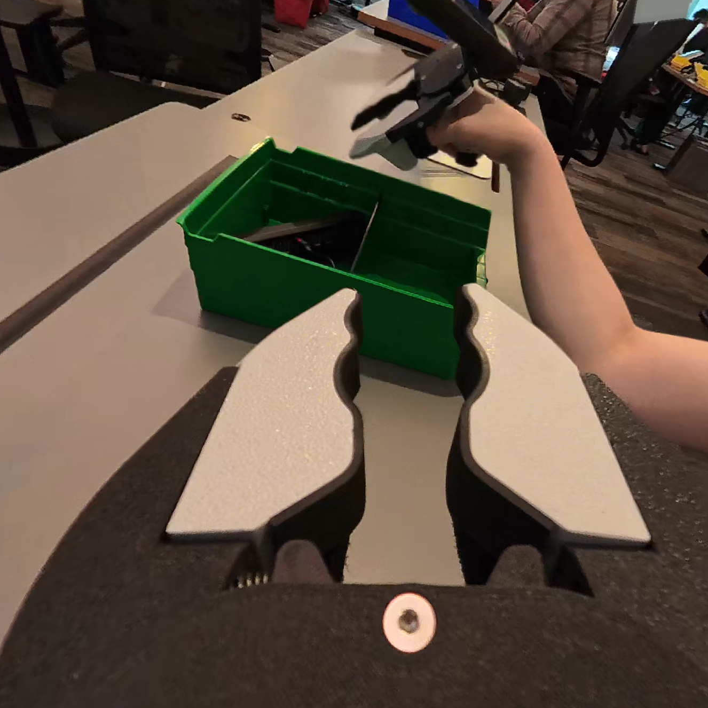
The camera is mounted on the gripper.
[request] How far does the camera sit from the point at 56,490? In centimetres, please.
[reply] 31.6 cm from the camera.
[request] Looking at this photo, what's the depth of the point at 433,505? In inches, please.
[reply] I'd say 13.7 in.
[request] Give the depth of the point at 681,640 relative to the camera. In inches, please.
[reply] The point at 681,640 sits about 1.9 in away.
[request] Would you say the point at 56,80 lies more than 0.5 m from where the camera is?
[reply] yep
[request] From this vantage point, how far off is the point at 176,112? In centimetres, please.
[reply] 71.8 cm or so.
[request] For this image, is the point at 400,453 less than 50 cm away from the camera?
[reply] yep
